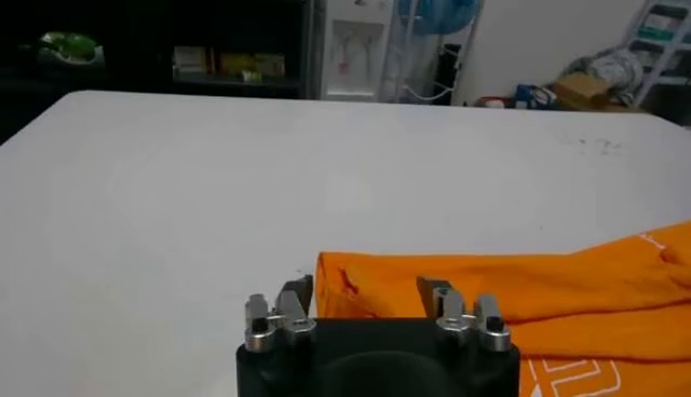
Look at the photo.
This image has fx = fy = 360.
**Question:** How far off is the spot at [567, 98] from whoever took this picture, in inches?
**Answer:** approximately 84.6 inches

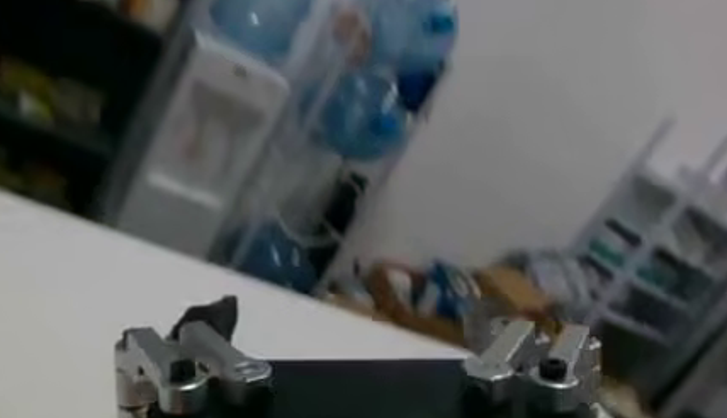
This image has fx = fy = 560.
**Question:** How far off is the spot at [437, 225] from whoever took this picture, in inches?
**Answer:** approximately 92.0 inches

